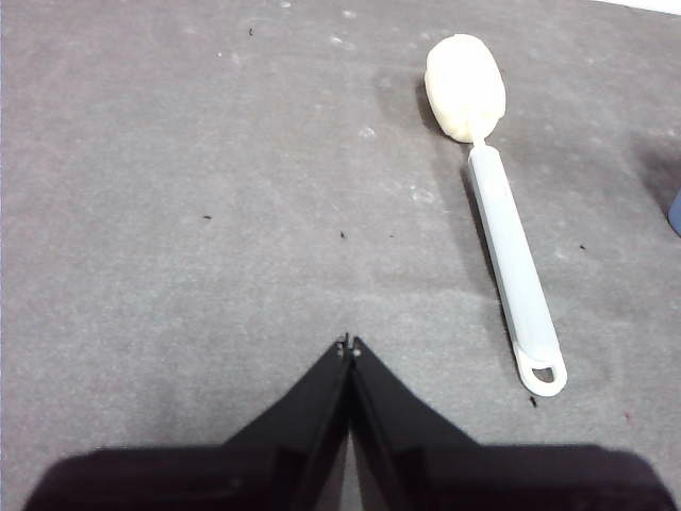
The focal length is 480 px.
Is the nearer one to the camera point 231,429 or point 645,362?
point 231,429

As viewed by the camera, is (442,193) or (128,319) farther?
(442,193)

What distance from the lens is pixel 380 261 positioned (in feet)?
0.833

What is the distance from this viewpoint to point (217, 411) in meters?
0.185

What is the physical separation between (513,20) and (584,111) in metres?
0.208

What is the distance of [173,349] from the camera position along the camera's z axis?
200 mm

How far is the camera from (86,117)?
302mm

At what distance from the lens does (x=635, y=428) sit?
20.8cm

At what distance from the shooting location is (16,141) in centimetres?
27.6

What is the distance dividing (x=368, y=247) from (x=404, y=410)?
0.570ft

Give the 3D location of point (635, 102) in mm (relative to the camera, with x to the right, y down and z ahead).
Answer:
(273, -146, 462)

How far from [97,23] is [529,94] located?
14.67 inches

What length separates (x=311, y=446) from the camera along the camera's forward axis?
7.9 cm

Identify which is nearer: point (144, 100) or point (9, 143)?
point (9, 143)

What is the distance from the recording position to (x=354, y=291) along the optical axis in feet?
0.777

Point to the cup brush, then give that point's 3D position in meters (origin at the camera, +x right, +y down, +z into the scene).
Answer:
(510,246), at (0.086, -0.005, 0.257)

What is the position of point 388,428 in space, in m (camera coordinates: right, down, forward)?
(0.007, 0.030, 0.084)

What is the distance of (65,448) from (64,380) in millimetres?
28
